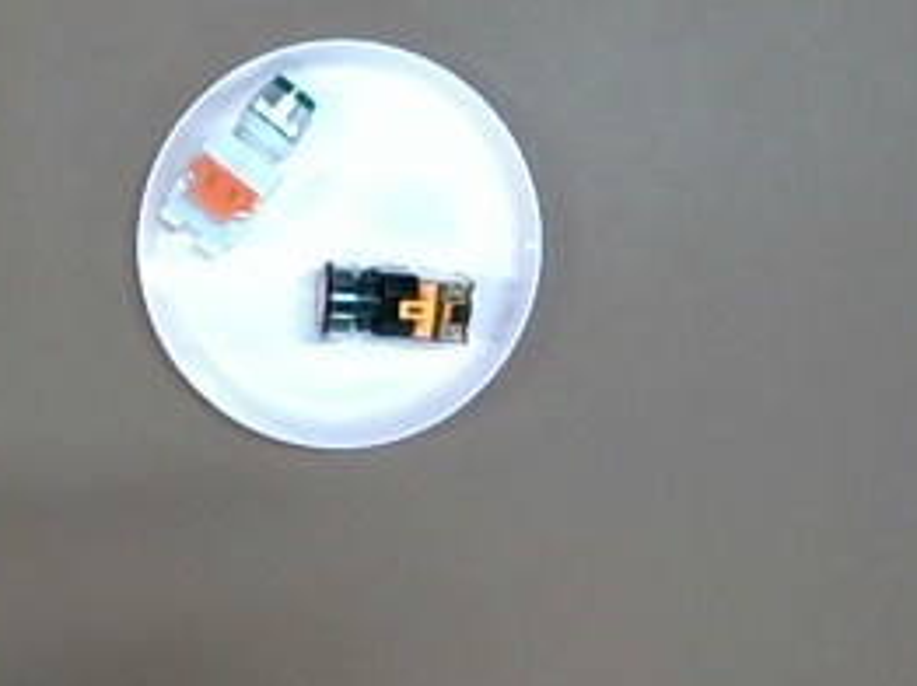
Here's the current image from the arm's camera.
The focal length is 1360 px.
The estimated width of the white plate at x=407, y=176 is 18 cm.
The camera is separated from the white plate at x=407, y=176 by 63 cm.
